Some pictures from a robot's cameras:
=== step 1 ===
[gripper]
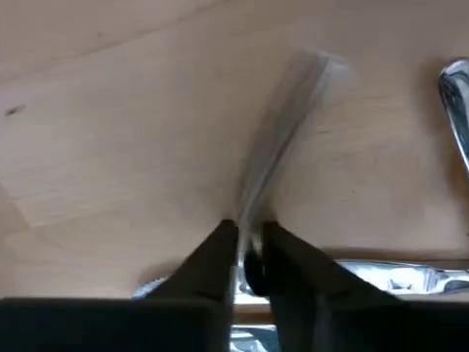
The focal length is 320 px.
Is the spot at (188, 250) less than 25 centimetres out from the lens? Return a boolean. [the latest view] true
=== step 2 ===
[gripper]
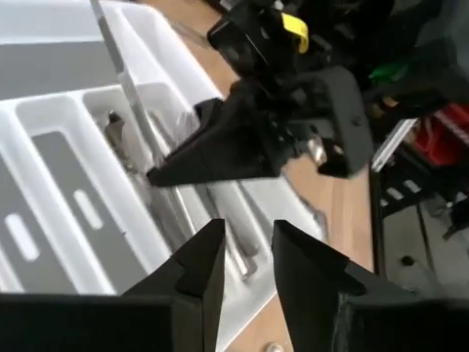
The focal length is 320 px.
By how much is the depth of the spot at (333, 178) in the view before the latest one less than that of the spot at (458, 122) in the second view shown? 214.7 centimetres
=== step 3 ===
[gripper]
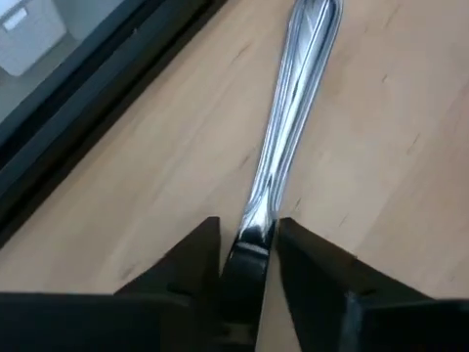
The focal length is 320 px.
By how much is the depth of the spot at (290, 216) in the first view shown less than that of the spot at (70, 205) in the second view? 17.0 centimetres
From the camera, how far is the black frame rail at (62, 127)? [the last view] about 9.9 centimetres
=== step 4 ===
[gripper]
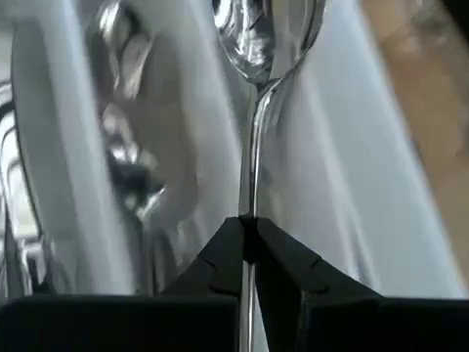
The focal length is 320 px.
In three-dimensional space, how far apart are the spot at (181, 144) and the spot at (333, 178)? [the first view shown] about 4.7 centimetres
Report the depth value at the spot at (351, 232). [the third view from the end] about 52.1 centimetres
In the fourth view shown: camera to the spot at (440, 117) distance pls about 35.1 centimetres
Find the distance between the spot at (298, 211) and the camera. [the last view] about 18.8 centimetres
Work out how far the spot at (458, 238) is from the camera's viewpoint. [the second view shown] about 255.5 centimetres
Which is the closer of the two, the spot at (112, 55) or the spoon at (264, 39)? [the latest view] the spoon at (264, 39)
